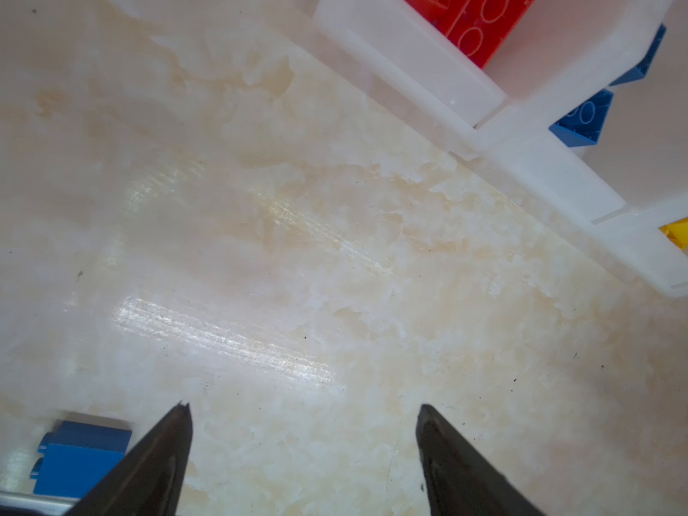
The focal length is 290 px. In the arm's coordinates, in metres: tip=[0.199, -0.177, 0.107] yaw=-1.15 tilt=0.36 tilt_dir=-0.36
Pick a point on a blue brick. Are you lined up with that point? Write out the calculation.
Blue brick: at (577, 130)
Going straight down, the gripper lands at: (260, 304)
Gap right in the image ≈ 0.218 m
Gap up in the image ≈ 0.106 m
Image right, in the arm's axes = (cos(yaw), sin(yaw)) = (cos(-1.15), sin(-1.15)) = (0.408, -0.913)
Image up, in the arm's axes = (-sin(yaw), cos(yaw)) = (0.913, 0.408)
Move = gap right × image right + gap up × image up = 0.218 × (0.408, -0.913) + 0.106 × (0.913, 0.408) = (0.186, -0.156) m
New position = tip + move = (0.199, -0.177) + (0.186, -0.156) = (0.385, -0.333) m
Length of the move = √(0.186² + (-0.156)²) = 0.243 m
Lined up (within 0.02 m)? 0.243 ≥ 0.02, so no
